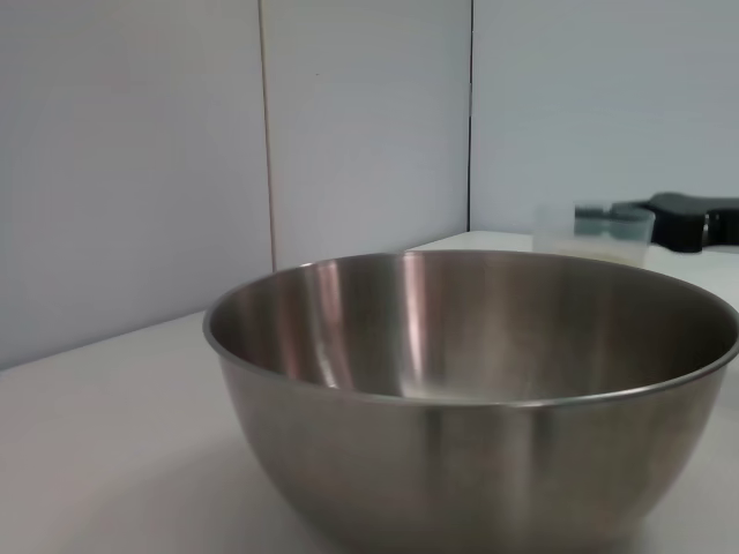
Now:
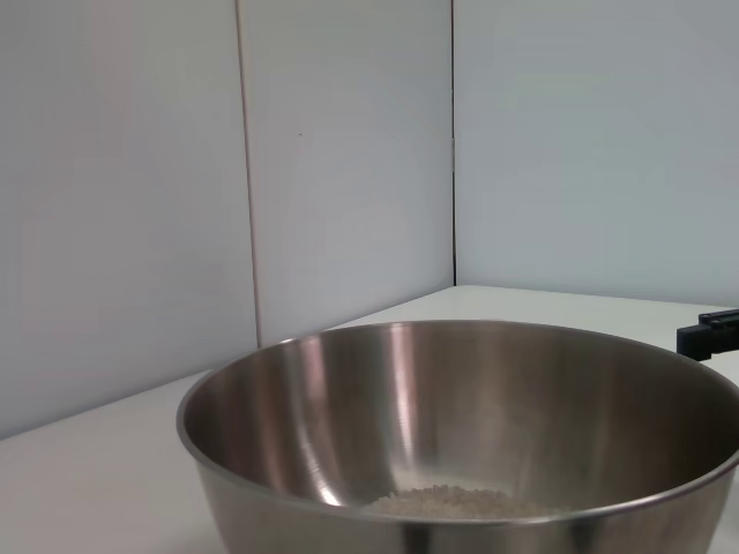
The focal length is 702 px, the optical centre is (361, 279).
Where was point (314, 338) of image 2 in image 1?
[331, 264]
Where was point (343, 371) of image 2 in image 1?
[358, 295]
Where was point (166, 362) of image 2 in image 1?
[187, 292]
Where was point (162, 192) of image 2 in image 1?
[182, 125]
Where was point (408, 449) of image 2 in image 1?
[417, 370]
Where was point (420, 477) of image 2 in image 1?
[429, 394]
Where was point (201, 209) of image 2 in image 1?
[220, 144]
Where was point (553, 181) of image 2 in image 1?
[569, 126]
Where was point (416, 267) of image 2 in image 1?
[429, 210]
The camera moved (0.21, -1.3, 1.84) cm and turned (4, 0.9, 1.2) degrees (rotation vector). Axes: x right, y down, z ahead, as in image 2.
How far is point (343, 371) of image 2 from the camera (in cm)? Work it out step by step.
In image 1: (358, 295)
Lens distortion: small
With the camera's turn undone = (358, 295) rotated by (-4, -0.9, -1.2) degrees = (348, 344)
Parallax in y = 344 − 371 = -27 px
Pixels from centre = 344 − 279 = 65 px
Depth = (focal length × move down − pixels from centre × move ahead) / parallax = (702 × (-1.3) − 65 × 1.84) / (-27) = (-912.6 − 119.6) / (-27) = -1032.2 / (-27) = 38.2 cm
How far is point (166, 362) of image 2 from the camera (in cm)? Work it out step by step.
In image 1: (187, 292)
Lens distortion: small
With the camera's turn undone = (187, 292) rotated by (-4, -0.9, -1.2) degrees = (175, 345)
Parallax in y = 345 − 362 = -17 px
Pixels from centre = 345 − 279 = 66 px
Depth = (focal length × move down − pixels from centre × move ahead) / parallax = (702 × (-1.3) − 66 × 1.84) / (-17) = (-912.6 − 121.44) / (-17) = -1034.04 / (-17) = 60.8 cm
